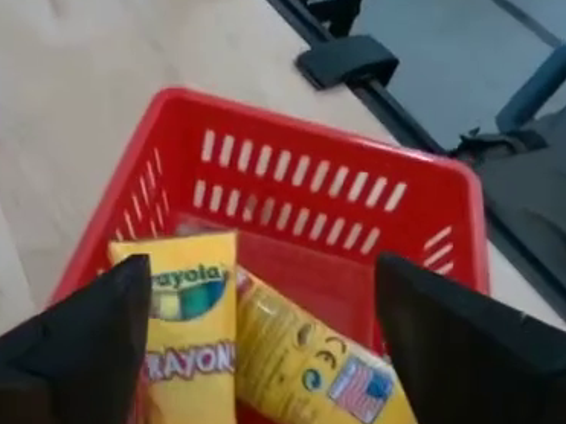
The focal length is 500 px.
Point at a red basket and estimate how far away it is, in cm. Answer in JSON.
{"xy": [328, 195], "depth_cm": 18.3}
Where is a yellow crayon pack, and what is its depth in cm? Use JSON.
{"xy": [189, 356], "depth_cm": 11.6}
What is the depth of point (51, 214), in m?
0.20
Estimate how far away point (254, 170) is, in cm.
18.3
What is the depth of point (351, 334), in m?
0.18
